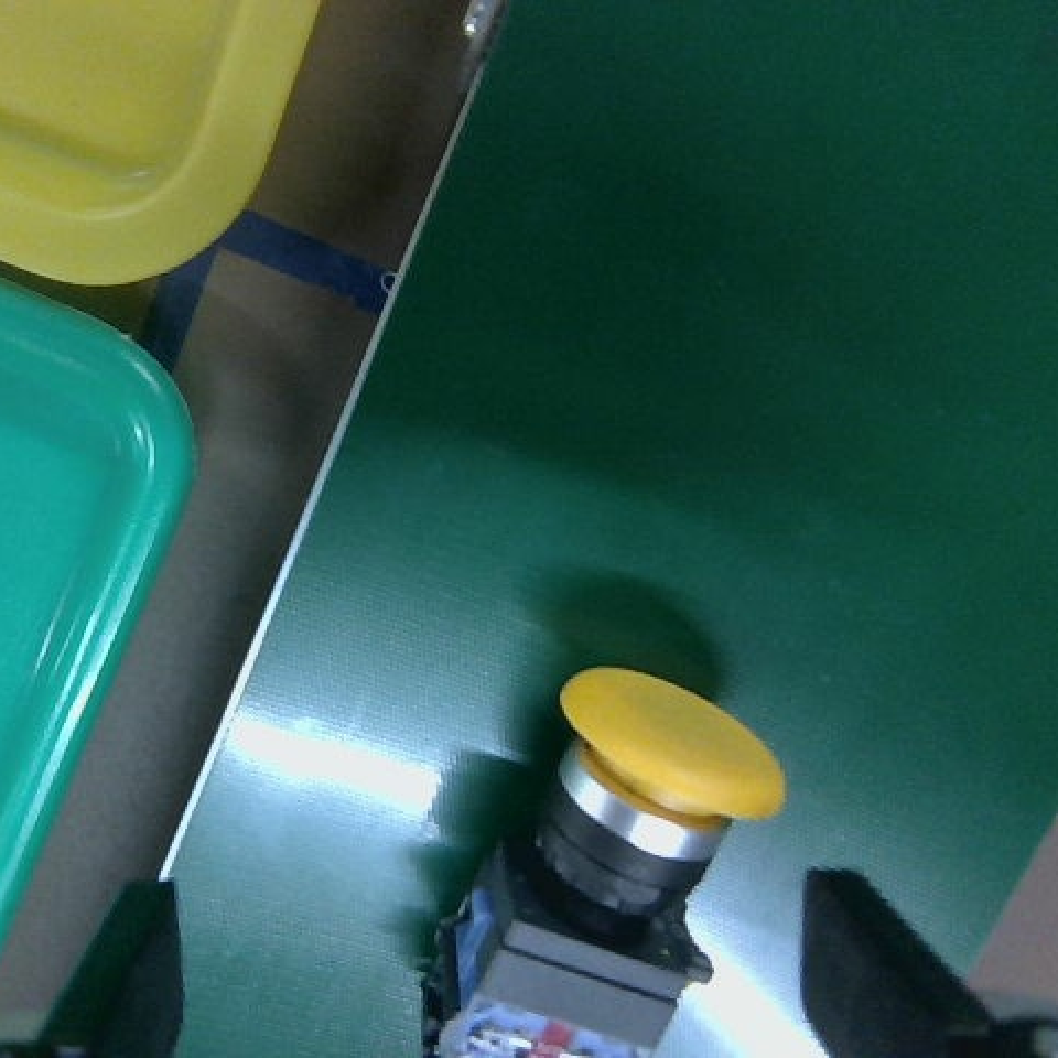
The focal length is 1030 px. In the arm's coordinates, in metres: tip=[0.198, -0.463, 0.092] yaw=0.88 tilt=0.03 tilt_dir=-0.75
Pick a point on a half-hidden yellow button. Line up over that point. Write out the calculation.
Half-hidden yellow button: pixel (651, 827)
Spot straight below the gripper: (475, 845)
Offset right in the image ≈ 0.027 m
Offset up in the image ≈ 0.010 m
Image right, in the arm's axes = (cos(yaw), sin(yaw)) = (cos(0.88), sin(0.88)) = (0.637, 0.771)
Image up, in the arm's axes = (-sin(yaw), cos(yaw)) = (-0.771, 0.637)
Move = offset right · image right + offset up · image up = 0.027 · (0.637, 0.771) + 0.010 · (-0.771, 0.637) = (0.009, 0.027) m
Goal = tip + move = (0.198, -0.463) + (0.009, 0.027) = (0.207, -0.436) m
Distance to move = √(0.009² + 0.027²) = 0.028 m
Lined up before the move (within 0.02 m)? 0.028 ≥ 0.02, so no
